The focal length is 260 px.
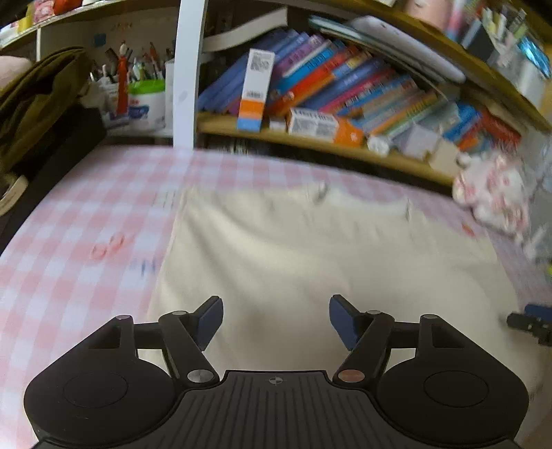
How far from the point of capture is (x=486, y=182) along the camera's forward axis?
41.3 cm

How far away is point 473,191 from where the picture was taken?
0.429 meters

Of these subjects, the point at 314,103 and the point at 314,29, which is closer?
the point at 314,29

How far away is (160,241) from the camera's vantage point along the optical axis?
25.8 cm

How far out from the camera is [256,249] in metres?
0.275

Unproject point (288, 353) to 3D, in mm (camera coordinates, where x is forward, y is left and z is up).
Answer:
(196, -10, -94)

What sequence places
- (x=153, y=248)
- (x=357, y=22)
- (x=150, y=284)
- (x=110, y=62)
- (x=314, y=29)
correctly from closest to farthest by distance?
(x=150, y=284) < (x=153, y=248) < (x=357, y=22) < (x=314, y=29) < (x=110, y=62)

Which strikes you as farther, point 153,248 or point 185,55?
point 185,55

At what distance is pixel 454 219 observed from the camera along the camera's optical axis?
16.92 inches

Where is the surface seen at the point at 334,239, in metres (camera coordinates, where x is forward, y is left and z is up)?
(0.310, -0.070, -0.001)

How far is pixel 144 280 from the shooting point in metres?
0.219

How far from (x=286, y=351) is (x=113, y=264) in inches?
7.37

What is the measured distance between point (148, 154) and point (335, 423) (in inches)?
17.84

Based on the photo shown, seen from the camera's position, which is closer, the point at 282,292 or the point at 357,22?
the point at 282,292

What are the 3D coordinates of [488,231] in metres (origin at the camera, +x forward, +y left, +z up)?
(0.430, -0.468, 0.015)

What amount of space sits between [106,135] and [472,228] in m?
0.786

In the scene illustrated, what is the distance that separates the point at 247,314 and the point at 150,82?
1.610 ft

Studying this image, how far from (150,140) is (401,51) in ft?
1.694

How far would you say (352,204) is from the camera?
0.365 metres

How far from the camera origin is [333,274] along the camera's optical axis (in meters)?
0.268

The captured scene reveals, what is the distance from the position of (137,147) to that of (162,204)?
0.193m

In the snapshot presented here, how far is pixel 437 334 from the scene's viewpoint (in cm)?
7.7

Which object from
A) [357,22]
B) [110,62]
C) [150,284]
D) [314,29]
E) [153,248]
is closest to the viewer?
[150,284]
